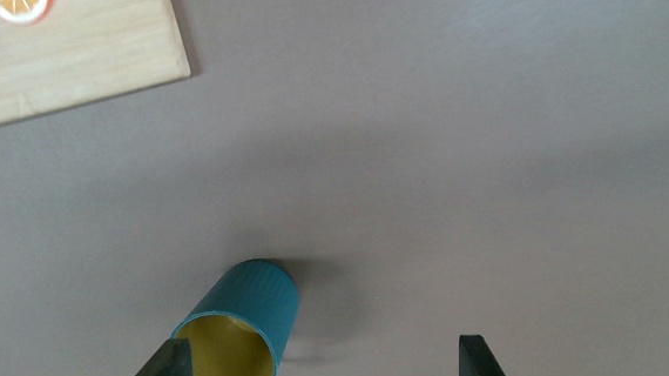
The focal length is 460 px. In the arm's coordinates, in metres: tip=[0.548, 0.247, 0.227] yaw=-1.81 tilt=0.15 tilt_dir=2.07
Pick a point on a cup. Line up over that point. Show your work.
Cup: pixel (261, 311)
Where the gripper would land: (369, 193)
Offset right in the image ~ -0.072 m
Offset up in the image ~ -0.068 m
Image right, in the arm's axes = (cos(yaw), sin(yaw)) = (cos(-1.81), sin(-1.81)) = (-0.237, -0.972)
Image up, in the arm's axes = (-sin(yaw), cos(yaw)) = (0.972, -0.237)
Move = offset right * image right + offset up * image up = -0.072 * (-0.237, -0.972) + (-0.068) * (0.972, -0.237) = (-0.049, 0.086) m
Target = tip + move = (0.548, 0.247) + (-0.049, 0.086) = (0.499, 0.333) m
Distance to move = sqrt((-0.049)**2 + 0.086**2) = 0.099 m
Lined up already (within 0.02 m)? 0.099 >= 0.02, so no
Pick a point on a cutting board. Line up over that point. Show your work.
Cutting board: pixel (107, 41)
Where the gripper would land: (369, 193)
Offset right in the image ~ -0.209 m
Offset up in the image ~ 0.126 m
Image right, in the arm's axes = (cos(yaw), sin(yaw)) = (cos(-1.81), sin(-1.81)) = (-0.237, -0.972)
Image up, in the arm's axes = (-sin(yaw), cos(yaw)) = (0.972, -0.237)
Move = offset right * image right + offset up * image up = -0.209 * (-0.237, -0.972) + 0.126 * (0.972, -0.237) = (0.172, 0.173) m
Target = tip + move = (0.548, 0.247) + (0.172, 0.173) = (0.720, 0.420) m
Distance to move = sqrt(0.172**2 + 0.173**2) = 0.244 m
Lined up already (within 0.02 m)? 0.244 >= 0.02, so no
